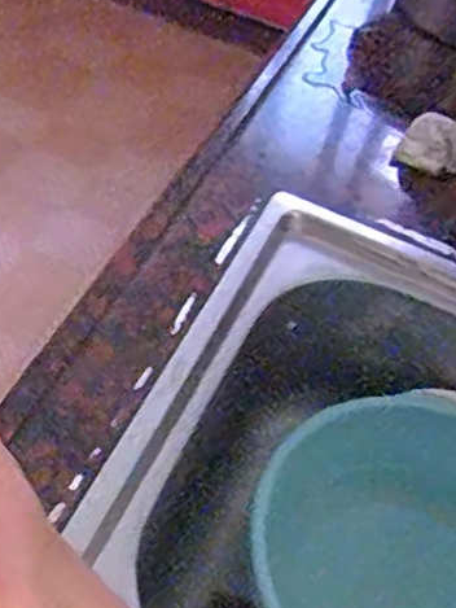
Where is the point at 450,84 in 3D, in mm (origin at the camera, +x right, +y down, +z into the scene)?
(232, -230, 878)

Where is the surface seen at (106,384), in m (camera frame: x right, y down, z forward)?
(-0.079, 0.052, 0.515)

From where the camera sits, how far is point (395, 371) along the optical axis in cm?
64.3

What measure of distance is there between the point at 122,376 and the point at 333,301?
0.197 meters

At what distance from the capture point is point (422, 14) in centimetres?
85.1

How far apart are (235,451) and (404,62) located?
1.702 feet

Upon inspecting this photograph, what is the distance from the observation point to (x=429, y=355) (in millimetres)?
640

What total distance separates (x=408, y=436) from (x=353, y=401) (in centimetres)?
4.9

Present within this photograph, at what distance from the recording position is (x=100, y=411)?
1.642 feet

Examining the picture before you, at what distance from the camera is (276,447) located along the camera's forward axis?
617mm

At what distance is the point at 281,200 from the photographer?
63.8 centimetres

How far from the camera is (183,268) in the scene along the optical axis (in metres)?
0.581

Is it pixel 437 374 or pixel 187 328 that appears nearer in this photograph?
pixel 187 328

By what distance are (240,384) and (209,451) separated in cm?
5.7

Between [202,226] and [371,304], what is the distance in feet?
0.478

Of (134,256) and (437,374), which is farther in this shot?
(437,374)

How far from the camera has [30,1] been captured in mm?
1882

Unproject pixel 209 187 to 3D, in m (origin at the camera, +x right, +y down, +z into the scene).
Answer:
(-0.016, -0.093, 0.652)

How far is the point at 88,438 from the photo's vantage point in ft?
1.591

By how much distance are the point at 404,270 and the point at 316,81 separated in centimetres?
23.7
